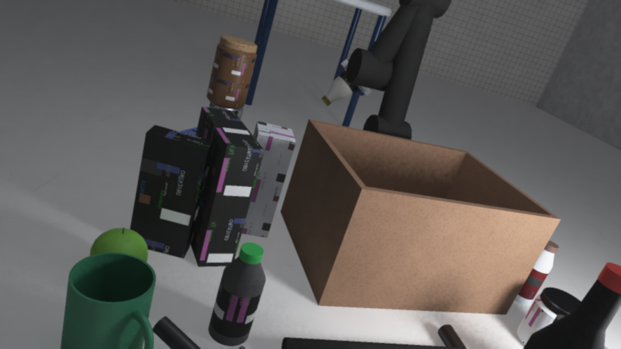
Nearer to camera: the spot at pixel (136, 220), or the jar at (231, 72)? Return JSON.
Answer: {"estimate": "spot at pixel (136, 220)"}
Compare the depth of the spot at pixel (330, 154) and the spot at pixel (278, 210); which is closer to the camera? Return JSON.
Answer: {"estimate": "spot at pixel (330, 154)"}
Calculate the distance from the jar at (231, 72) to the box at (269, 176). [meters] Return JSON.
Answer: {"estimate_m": 0.252}
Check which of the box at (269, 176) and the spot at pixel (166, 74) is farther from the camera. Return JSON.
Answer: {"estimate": "spot at pixel (166, 74)"}
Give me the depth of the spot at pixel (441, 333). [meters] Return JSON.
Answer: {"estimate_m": 0.765}
